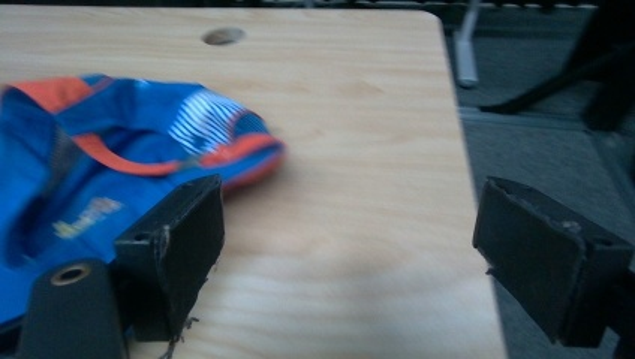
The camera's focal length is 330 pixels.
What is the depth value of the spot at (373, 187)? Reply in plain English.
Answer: Depth: 21.6 centimetres.
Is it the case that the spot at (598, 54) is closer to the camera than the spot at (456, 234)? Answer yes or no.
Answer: No
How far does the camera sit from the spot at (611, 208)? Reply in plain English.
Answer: 89.3 centimetres or so.
